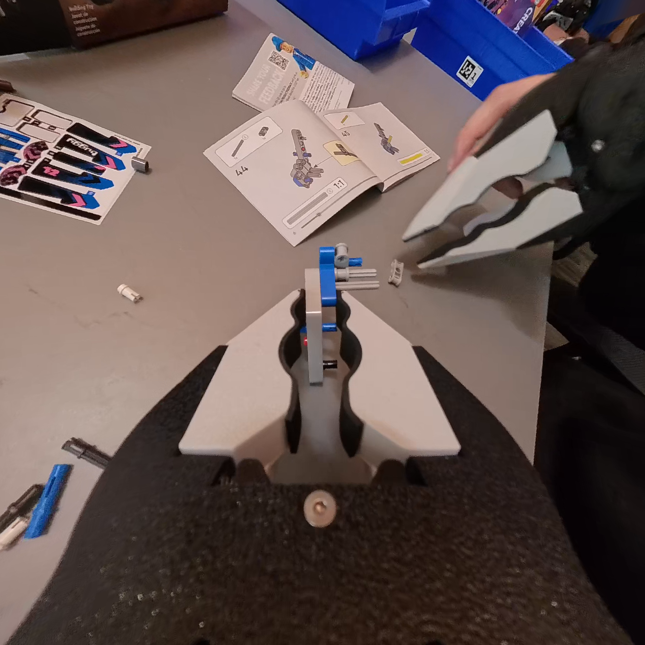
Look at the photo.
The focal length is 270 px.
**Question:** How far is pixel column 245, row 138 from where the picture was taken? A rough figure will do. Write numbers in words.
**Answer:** Eight inches

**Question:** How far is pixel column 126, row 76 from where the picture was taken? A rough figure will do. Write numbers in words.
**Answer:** Eight inches

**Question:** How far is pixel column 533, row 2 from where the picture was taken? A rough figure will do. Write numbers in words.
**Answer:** Eighteen inches

